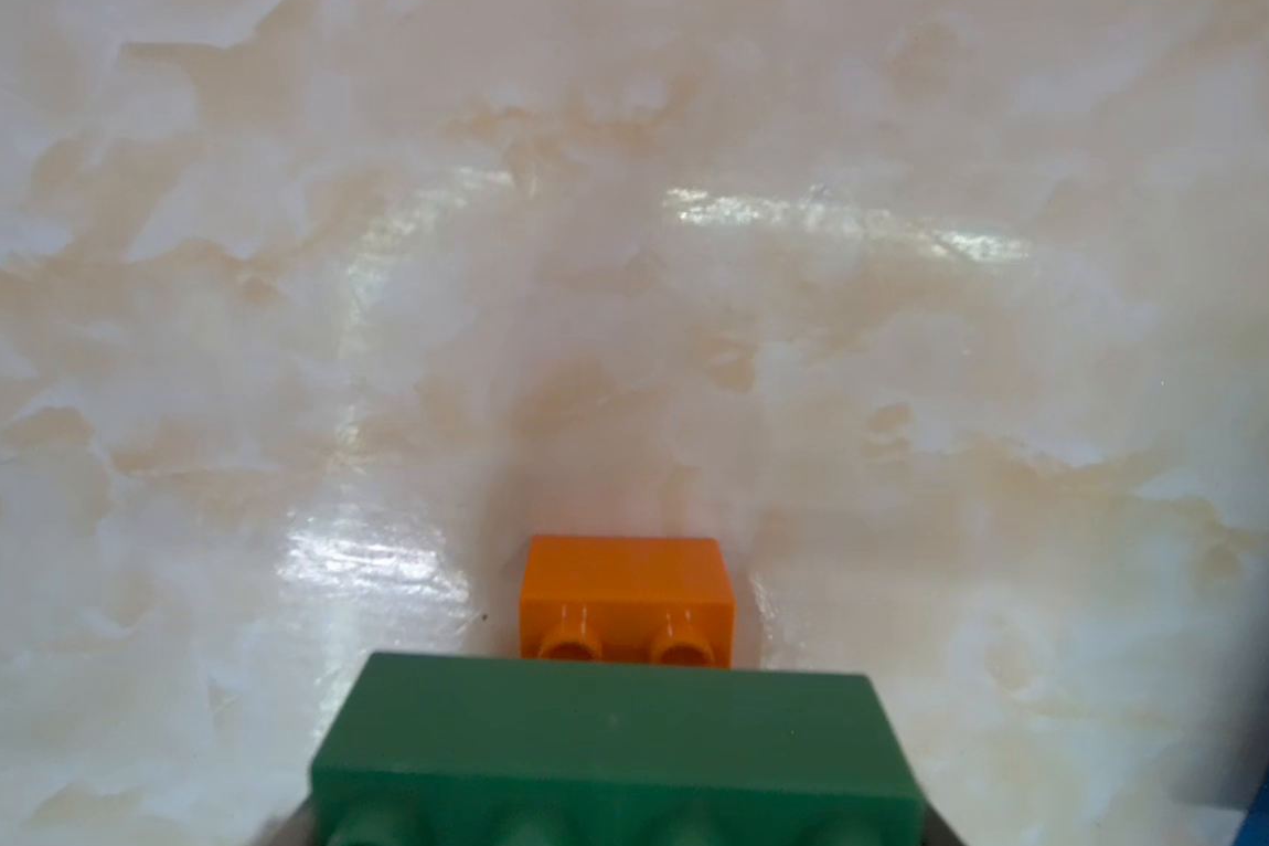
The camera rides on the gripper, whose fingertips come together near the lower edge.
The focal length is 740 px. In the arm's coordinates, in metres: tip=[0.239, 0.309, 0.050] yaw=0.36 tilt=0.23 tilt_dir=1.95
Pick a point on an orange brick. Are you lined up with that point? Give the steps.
Orange brick: at (624, 590)
Spot straight below the gripper: (601, 828)
Error right in the picture: about 0.003 m
Error up in the picture: about 0.021 m
Picture right, in the arm's axes = (cos(yaw), sin(yaw)) = (cos(0.36), sin(0.36)) = (0.936, 0.352)
Picture up, in the arm's axes = (-sin(yaw), cos(yaw)) = (-0.352, 0.936)
Move = error right * picture right + error up * picture up = 0.003 * (0.936, 0.352) + 0.021 * (-0.352, 0.936) = (-0.005, 0.021) m
Goal = tip + move = (0.239, 0.309) + (-0.005, 0.021) = (0.234, 0.330) m
Distance to move = sqrt((-0.005)^2 + 0.021^2) = 0.022 m
Lined up (within 0.02 m)? 0.022 >= 0.02, so no
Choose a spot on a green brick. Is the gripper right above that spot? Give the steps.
Green brick: at (612, 791)
Spot straight below the gripper: (601, 828)
Error right in the picture: about 0.000 m
Error up in the picture: about 0.023 m
Picture right, in the arm's axes = (cos(yaw), sin(yaw)) = (cos(0.36), sin(0.36)) = (0.936, 0.352)
Picture up, in the arm's axes = (-sin(yaw), cos(yaw)) = (-0.352, 0.936)
Move = error right * picture right + error up * picture up = 0.000 * (0.936, 0.352) + 0.023 * (-0.352, 0.936) = (-0.008, 0.022) m
Goal = tip + move = (0.239, 0.309) + (-0.008, 0.022) = (0.231, 0.331) m
Distance to move = sqrt((-0.008)^2 + 0.022^2) = 0.023 m
Lined up (within 0.02 m)? 0.023 >= 0.02, so no
